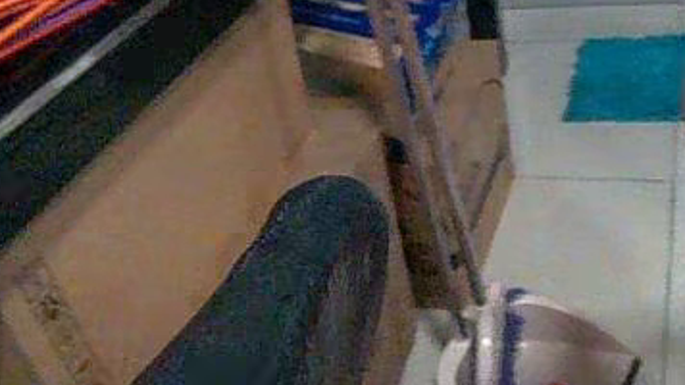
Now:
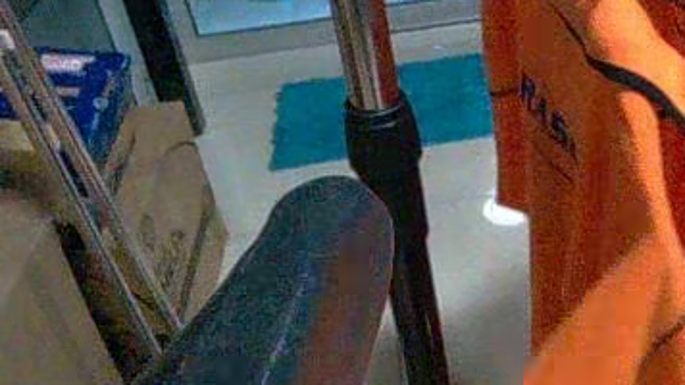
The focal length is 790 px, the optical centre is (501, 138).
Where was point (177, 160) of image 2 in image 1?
[485, 96]
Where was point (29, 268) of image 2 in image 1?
[358, 170]
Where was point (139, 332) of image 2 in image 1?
[432, 245]
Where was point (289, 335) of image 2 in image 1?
on the gripper
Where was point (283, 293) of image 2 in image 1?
on the gripper
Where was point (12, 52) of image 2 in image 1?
out of view
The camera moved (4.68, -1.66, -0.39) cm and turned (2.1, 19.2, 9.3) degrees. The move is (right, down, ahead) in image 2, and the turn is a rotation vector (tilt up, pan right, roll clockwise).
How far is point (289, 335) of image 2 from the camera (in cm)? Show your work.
Same point in image 1: it moves with the camera, so can't triangulate
Depth by eye ≈ 6.7 cm
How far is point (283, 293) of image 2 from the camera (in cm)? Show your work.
Same point in image 1: it moves with the camera, so can't triangulate
Depth by eye ≈ 7.2 cm
